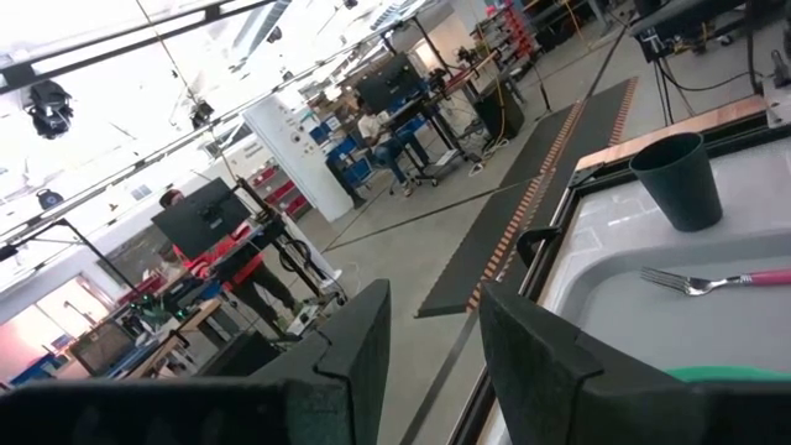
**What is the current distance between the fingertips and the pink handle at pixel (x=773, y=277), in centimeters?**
44.7 cm.

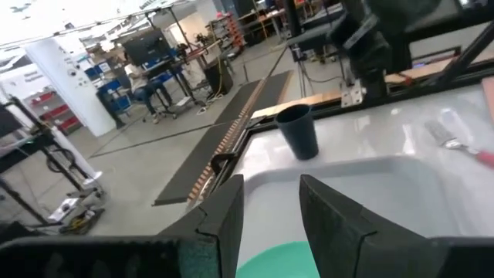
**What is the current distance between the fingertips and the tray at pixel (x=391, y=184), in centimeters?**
38.1 cm.

